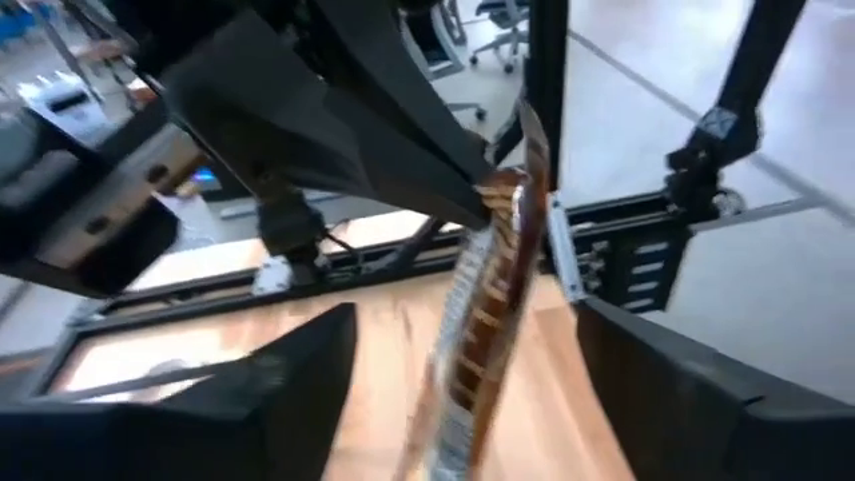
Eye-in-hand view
1. Distance from the end of the fingers to the packet at (482, 307), please. Give it in m. Reply in plain English.
Around 0.010 metres to the packet at (482, 307).
